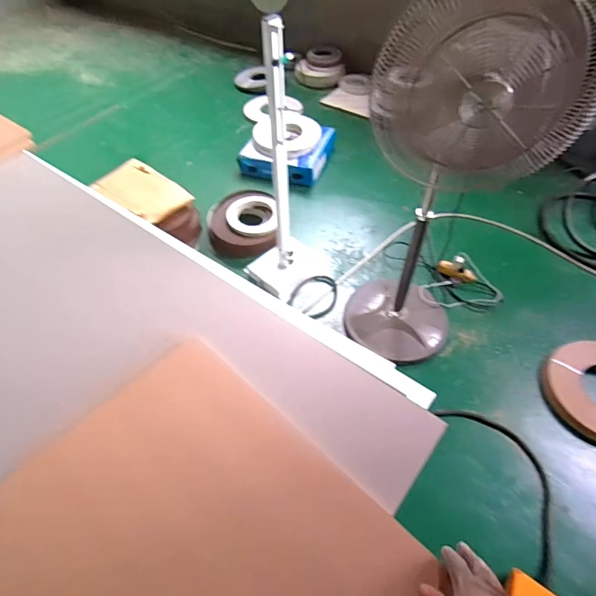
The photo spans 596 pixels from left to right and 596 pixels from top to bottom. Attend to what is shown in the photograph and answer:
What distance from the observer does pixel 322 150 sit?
2401mm

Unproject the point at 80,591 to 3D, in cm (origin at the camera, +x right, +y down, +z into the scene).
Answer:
(-32.9, 44.3, 61.2)

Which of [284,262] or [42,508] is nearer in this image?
[42,508]

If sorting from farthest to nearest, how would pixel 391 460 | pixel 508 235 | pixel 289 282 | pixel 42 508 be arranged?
pixel 508 235 > pixel 289 282 > pixel 391 460 > pixel 42 508

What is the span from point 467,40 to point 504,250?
4.434 feet

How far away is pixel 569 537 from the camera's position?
1301mm

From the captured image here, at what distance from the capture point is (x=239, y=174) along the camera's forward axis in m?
2.45

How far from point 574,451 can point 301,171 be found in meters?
1.82

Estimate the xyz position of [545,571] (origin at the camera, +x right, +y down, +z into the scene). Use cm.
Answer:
(74.3, 82.2, 125.9)

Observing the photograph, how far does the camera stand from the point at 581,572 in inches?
48.86

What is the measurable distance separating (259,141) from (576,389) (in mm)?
1979

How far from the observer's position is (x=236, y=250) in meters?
2.01

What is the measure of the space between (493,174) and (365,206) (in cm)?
122.7

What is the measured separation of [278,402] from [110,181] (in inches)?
64.01

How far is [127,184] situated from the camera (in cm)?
198.4

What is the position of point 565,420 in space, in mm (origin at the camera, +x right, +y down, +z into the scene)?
(971, 446, 1530)

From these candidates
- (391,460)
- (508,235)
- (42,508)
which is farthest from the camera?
(508,235)

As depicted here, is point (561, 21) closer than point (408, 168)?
Yes

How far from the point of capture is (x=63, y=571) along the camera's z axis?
0.62 meters

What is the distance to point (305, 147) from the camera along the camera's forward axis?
2.44m

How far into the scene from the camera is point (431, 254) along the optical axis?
1.97 meters

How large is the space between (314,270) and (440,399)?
2.510 ft
